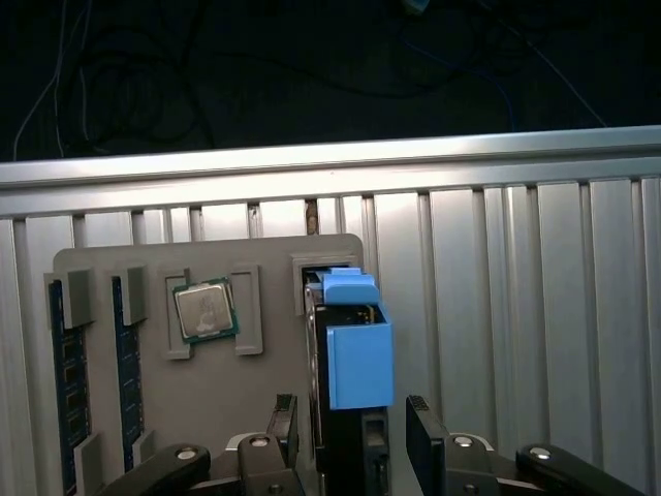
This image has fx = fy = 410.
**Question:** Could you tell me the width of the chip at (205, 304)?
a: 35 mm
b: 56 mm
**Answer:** a

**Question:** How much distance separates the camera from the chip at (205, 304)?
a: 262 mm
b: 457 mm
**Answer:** a

